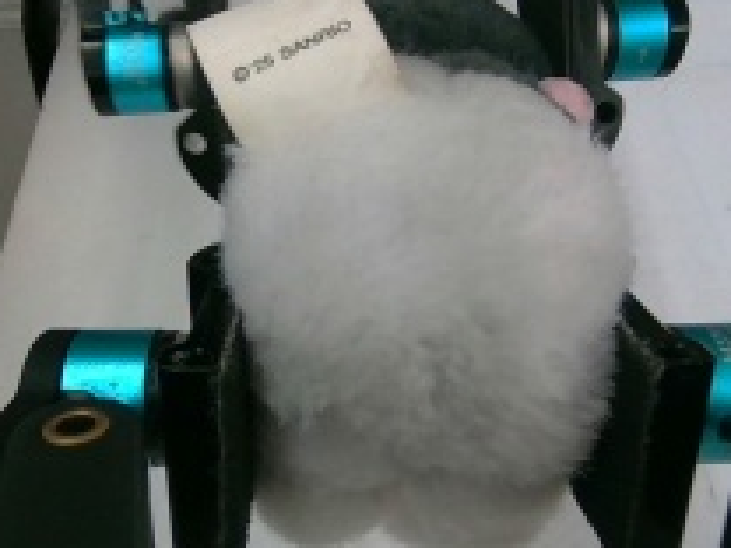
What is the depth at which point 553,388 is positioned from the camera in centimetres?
7.8

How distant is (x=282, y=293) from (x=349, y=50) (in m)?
0.038

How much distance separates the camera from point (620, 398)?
81 millimetres

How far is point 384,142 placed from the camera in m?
0.076

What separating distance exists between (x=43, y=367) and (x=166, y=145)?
0.934ft

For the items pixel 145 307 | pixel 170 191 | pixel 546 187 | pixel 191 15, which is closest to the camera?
pixel 546 187

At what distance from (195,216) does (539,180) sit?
10.00 inches

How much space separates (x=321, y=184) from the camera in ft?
0.246

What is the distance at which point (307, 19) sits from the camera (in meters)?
0.099

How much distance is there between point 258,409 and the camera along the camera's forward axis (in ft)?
0.275

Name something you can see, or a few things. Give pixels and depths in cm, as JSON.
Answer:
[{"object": "white label", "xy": [307, 64], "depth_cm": 9.9}]

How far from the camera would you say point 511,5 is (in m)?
0.412

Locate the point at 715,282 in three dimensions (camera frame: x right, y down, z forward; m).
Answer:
(0.138, 0.003, 0.311)

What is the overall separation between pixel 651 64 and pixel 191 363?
0.100 metres

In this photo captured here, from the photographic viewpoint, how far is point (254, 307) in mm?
78

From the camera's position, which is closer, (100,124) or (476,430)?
(476,430)

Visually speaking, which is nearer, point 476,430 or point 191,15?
point 476,430

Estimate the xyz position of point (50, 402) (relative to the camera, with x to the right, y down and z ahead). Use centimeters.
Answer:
(-3.1, 1.3, 7.4)
